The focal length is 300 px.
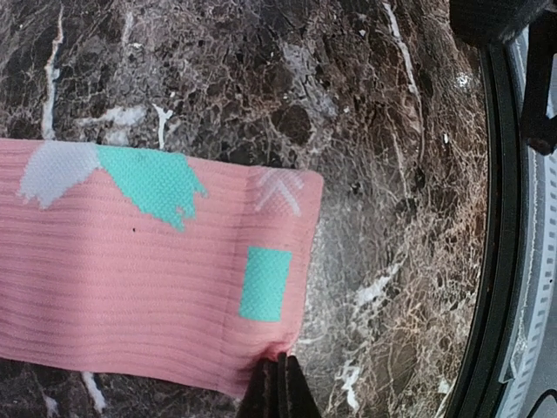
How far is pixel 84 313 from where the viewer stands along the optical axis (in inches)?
3.42

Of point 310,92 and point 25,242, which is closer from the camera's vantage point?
point 25,242

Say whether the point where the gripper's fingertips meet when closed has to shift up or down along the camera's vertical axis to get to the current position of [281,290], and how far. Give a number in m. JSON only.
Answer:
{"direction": "up", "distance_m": 0.028}

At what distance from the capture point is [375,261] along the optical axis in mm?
124

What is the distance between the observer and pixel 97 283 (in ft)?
0.291

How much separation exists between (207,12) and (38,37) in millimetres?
77

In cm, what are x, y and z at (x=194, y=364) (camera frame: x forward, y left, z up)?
(9.5, 2.7, -5.5)

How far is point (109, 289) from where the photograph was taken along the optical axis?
0.294ft

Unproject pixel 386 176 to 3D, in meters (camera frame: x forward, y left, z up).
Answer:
(0.127, -0.052, 0.015)

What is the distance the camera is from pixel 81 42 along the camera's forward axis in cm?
9.3

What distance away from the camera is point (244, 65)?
0.111m

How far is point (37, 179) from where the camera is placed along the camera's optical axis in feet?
0.274

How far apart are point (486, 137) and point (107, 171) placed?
20.4 centimetres

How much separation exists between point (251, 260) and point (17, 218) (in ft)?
0.287

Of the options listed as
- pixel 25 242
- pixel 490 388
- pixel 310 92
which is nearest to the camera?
pixel 25 242

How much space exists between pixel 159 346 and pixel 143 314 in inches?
0.51

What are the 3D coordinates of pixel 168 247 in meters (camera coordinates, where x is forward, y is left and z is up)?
(0.096, 0.035, -0.013)

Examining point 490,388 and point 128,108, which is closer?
point 128,108

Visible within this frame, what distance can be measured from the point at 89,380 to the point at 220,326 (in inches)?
2.47

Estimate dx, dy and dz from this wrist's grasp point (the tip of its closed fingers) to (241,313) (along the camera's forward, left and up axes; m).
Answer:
(0.000, 0.012, 0.020)

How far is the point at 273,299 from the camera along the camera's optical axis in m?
0.093

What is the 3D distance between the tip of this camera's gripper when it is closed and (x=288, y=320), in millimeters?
18

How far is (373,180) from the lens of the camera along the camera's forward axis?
0.125m

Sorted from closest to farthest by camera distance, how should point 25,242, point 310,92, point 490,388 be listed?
point 25,242 < point 310,92 < point 490,388

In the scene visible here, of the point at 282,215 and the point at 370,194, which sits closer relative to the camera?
the point at 282,215

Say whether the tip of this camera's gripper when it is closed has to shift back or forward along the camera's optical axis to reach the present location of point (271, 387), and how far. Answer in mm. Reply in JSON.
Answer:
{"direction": "back", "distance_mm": 18}
